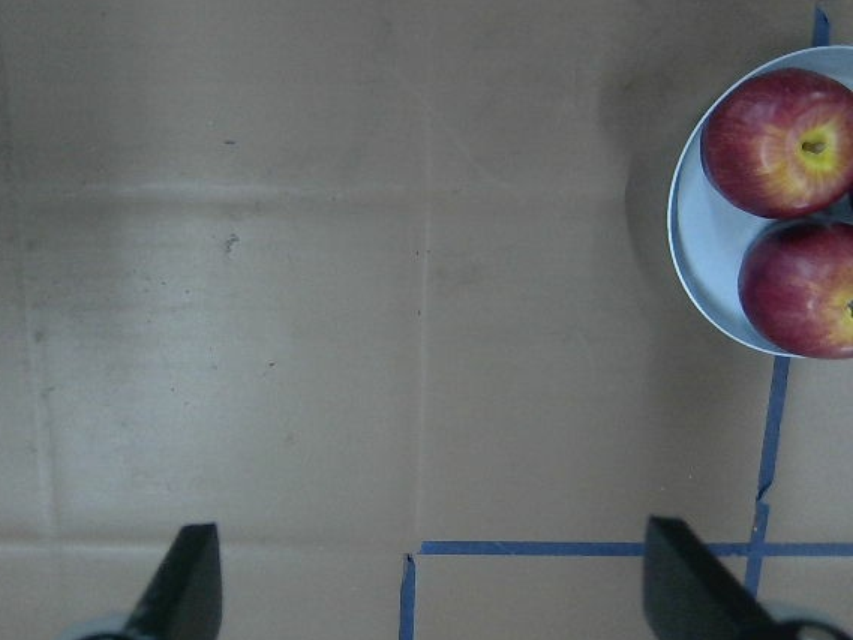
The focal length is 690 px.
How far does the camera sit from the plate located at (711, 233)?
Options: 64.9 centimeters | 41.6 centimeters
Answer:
41.6 centimeters
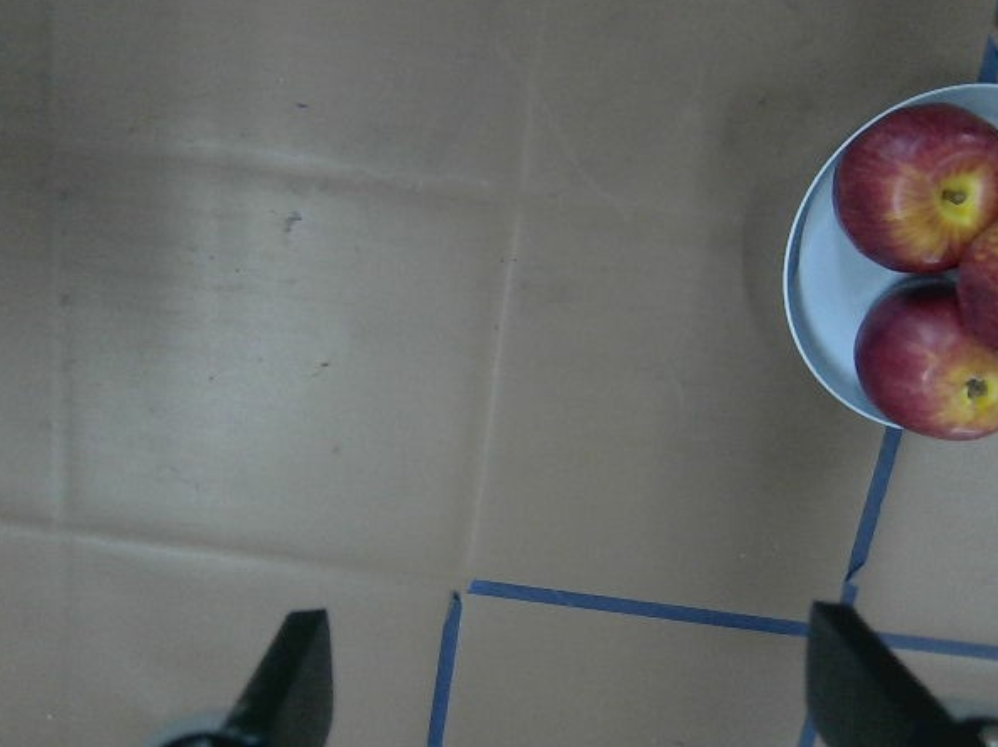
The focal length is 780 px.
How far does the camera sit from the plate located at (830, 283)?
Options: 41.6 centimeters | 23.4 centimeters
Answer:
41.6 centimeters
